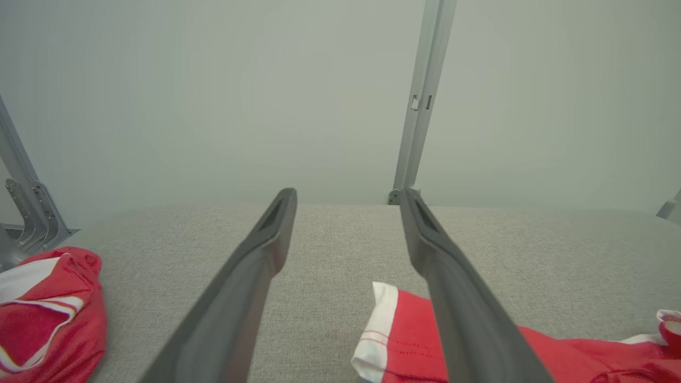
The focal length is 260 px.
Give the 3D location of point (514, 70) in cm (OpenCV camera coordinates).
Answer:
(41.6, -27.2, 61.3)

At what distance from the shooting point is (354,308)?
250 mm

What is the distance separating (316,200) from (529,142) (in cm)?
60.5

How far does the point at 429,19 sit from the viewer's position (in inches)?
21.53

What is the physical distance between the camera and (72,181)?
2.153 feet

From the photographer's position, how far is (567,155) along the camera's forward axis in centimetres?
73.0

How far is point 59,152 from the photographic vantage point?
617 mm

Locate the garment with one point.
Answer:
(405, 340)

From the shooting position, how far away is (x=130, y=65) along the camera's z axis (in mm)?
541

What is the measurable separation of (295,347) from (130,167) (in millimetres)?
685

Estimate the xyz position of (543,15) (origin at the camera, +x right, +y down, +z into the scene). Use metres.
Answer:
(0.453, -0.378, 0.560)

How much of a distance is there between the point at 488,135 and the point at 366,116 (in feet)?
1.103

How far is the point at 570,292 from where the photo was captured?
0.282 meters

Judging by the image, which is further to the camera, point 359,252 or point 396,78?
point 396,78

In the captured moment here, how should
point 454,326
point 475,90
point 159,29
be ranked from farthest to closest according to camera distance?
point 475,90
point 159,29
point 454,326

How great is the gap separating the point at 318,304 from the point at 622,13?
90.8 centimetres

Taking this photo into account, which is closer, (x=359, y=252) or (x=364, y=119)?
(x=359, y=252)

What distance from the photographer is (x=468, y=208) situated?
44.4 cm
